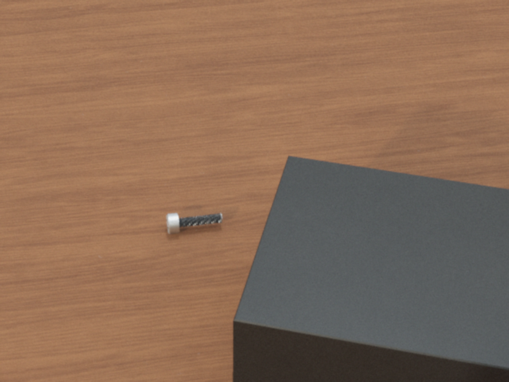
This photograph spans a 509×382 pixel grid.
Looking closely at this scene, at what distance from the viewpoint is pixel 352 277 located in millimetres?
647

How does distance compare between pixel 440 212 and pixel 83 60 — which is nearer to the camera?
pixel 440 212

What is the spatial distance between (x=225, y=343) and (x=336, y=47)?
38.3cm

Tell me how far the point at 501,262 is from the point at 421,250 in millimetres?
48

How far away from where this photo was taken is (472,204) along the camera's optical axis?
0.70 m

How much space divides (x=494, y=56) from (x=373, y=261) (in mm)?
418

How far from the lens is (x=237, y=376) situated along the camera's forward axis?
64.8cm

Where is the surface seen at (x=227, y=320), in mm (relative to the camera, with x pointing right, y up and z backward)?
(-18, -88, -748)

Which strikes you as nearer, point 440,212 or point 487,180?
point 440,212

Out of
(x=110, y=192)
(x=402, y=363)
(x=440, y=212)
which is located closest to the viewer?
(x=402, y=363)

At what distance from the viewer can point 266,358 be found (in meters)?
0.63

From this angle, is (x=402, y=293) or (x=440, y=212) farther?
(x=440, y=212)

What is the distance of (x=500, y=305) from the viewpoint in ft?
2.07

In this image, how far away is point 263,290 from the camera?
25.09 inches

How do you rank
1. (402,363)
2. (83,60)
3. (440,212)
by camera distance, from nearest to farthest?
1. (402,363)
2. (440,212)
3. (83,60)

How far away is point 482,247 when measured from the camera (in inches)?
26.32

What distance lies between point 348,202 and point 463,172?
20.9 centimetres

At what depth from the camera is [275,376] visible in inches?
25.22

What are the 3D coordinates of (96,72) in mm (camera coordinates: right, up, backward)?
(-141, 106, -980)

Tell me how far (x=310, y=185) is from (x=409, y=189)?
0.06m

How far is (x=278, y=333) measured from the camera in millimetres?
618

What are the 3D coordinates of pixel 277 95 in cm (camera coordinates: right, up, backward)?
(2.1, 8.4, -95.7)

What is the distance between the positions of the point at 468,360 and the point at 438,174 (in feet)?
0.98
